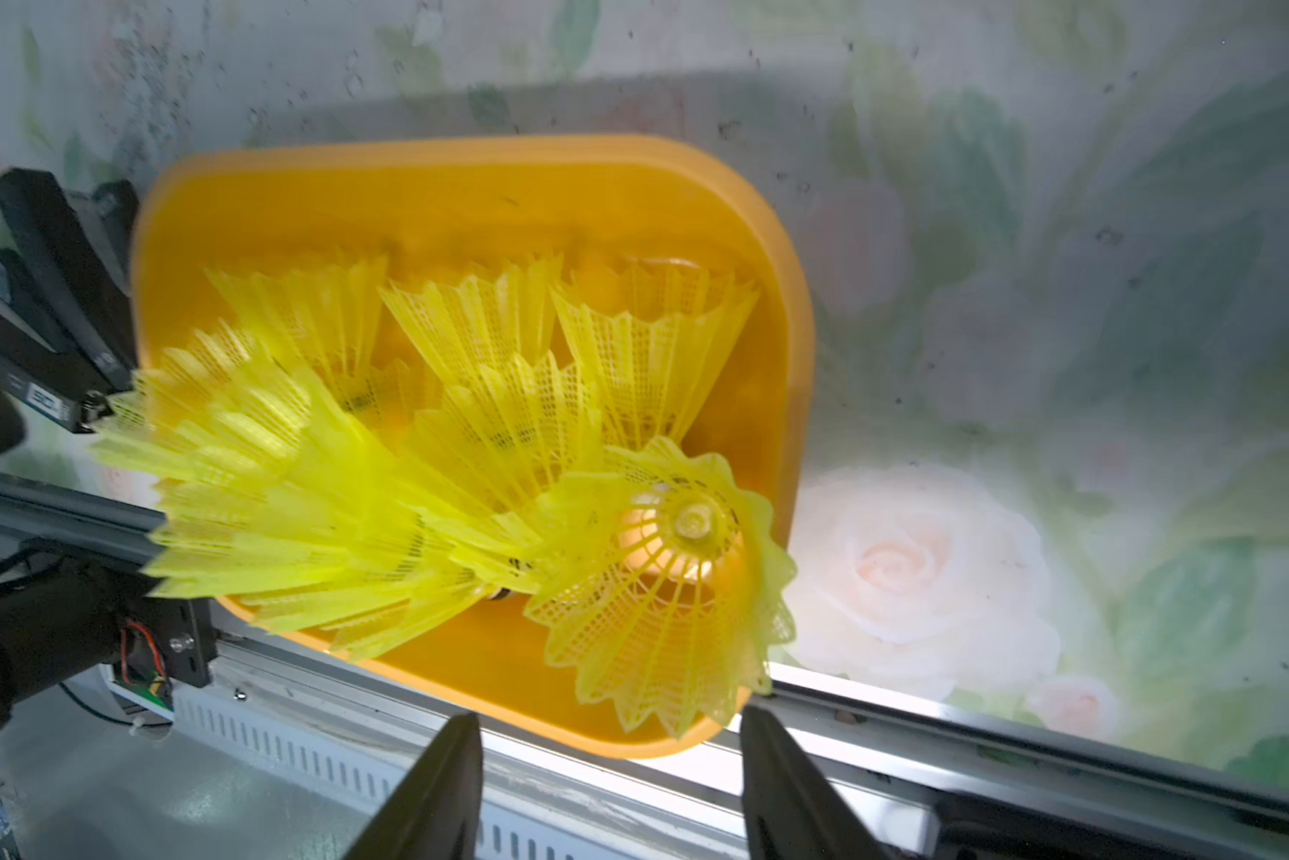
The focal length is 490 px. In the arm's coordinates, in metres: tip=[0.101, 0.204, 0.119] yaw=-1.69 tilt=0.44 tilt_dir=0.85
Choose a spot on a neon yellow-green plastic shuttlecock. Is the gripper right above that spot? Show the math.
Neon yellow-green plastic shuttlecock: at (660, 571)
Going straight down, the gripper lands at: (676, 575)
Offset right in the image ≈ -0.005 m
Offset up in the image ≈ 0.000 m
Image right, in the arm's axes = (cos(yaw), sin(yaw)) = (cos(-1.69), sin(-1.69)) = (-0.119, -0.993)
Image up, in the arm's axes = (-sin(yaw), cos(yaw)) = (0.993, -0.119)
Move = offset right × image right + offset up × image up = -0.005 × (-0.119, -0.993) + 0.000 × (0.993, -0.119) = (0.001, 0.005) m
Target = tip + move = (0.101, 0.204) + (0.001, 0.005) = (0.102, 0.209) m
Distance to move = √(0.001² + 0.005²) = 0.005 m
Lined up (within 0.02 m)? 0.005 < 0.02, so yes
